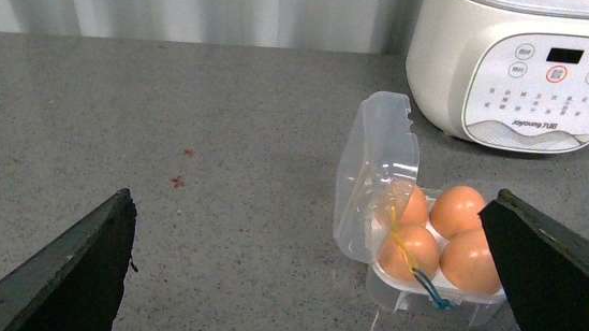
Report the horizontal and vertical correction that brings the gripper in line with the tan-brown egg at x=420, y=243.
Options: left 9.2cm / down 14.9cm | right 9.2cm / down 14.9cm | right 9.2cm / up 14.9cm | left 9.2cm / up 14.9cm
right 9.2cm / down 14.9cm
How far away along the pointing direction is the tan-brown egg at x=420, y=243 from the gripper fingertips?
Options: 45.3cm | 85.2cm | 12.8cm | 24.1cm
12.8cm
